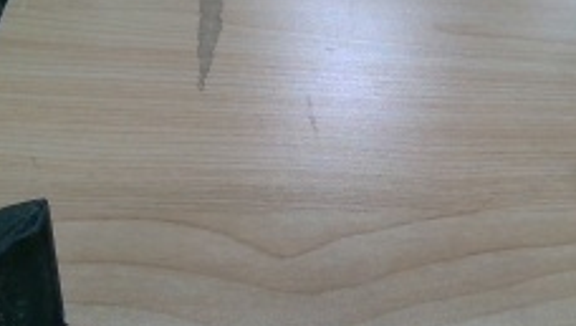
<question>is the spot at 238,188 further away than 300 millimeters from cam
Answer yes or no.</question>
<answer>no</answer>
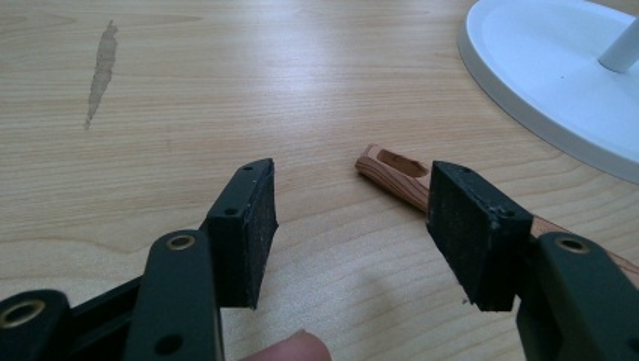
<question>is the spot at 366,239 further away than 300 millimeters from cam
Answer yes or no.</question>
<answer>no</answer>
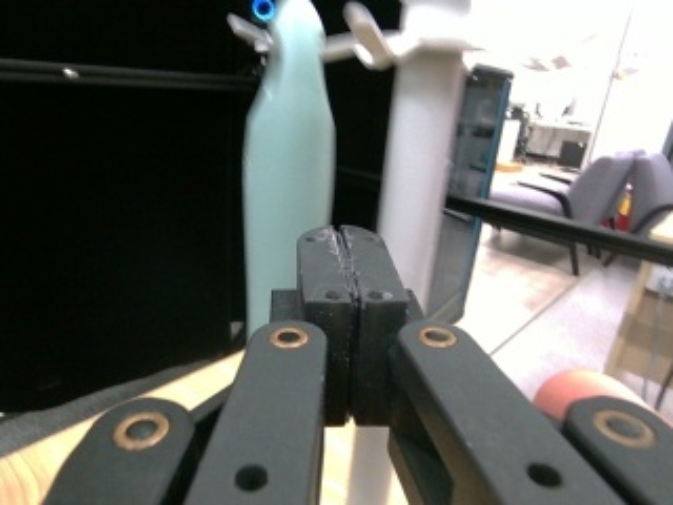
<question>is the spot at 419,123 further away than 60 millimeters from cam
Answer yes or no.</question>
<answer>yes</answer>
